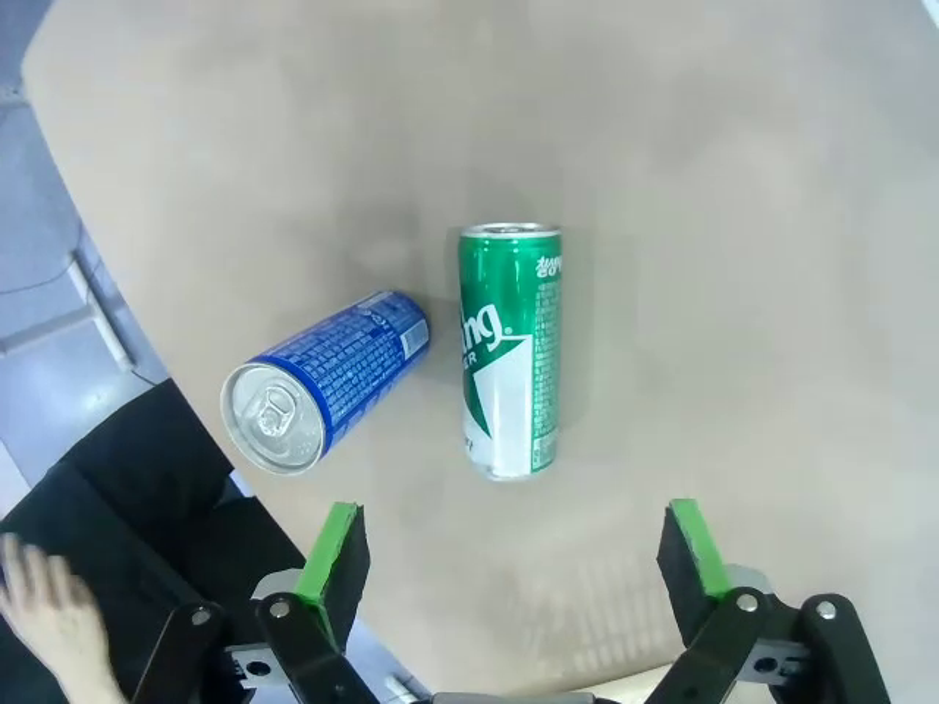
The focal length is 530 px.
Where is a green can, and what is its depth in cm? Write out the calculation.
Location: (509, 260)
Edges: (462, 351), (558, 351)
Size in pixels = 558 - 462 = 96 px
Real size: about 4.8 cm
Depth = focal length * real size / size in pixels = 530 * 4.8 / 96 = 26.5 cm
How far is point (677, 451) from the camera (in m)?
0.30
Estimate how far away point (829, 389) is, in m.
0.26
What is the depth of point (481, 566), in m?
0.37
